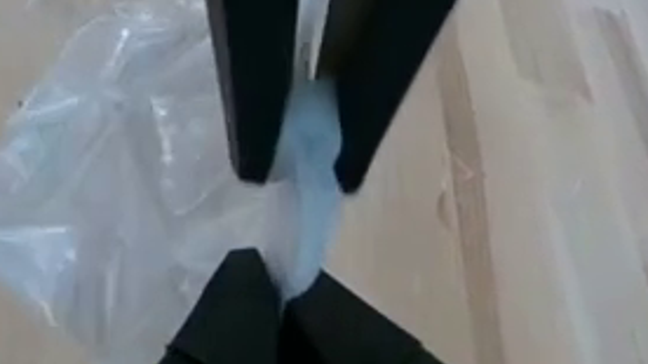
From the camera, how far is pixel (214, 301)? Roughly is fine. 9 cm
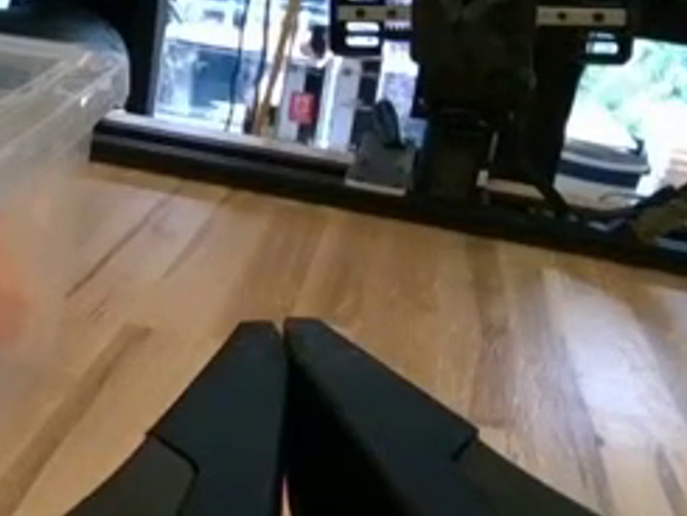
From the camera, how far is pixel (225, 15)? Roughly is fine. 335 cm
